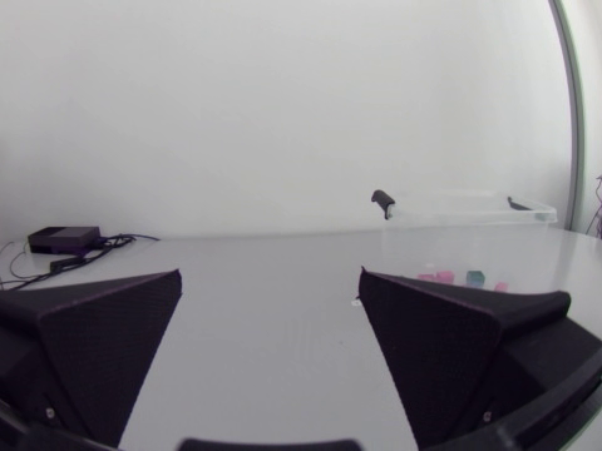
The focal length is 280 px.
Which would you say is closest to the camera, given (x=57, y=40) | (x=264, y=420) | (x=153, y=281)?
(x=153, y=281)

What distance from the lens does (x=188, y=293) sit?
0.484 m

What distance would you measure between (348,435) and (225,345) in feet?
0.676

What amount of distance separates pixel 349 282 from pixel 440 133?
1.927ft

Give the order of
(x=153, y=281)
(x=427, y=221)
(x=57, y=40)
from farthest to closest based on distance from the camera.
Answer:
1. (x=57, y=40)
2. (x=427, y=221)
3. (x=153, y=281)

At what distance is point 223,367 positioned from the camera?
0.310 m

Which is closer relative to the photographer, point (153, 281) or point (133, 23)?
point (153, 281)

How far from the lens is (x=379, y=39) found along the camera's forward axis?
68.8cm

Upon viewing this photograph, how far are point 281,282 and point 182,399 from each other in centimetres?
31.2

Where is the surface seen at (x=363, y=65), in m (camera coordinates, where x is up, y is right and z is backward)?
(0.450, 0.189, -0.708)

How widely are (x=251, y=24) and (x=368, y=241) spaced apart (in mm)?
684

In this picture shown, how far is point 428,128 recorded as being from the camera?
78.2 centimetres

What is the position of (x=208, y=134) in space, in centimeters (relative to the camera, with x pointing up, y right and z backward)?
(24.7, -24.8, -71.5)

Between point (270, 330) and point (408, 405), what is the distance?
34.5 cm

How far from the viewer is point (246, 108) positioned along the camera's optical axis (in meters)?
0.708

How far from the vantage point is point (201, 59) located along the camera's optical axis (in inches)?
25.63

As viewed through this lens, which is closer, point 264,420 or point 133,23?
point 264,420

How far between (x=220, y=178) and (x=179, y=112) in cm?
22.2

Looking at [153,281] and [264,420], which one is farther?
[264,420]

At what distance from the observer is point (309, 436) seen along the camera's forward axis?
0.217 metres

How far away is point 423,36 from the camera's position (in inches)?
27.41

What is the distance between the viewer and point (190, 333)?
36.8 cm

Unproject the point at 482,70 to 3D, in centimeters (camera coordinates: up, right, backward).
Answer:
(52.1, 66.2, -74.5)
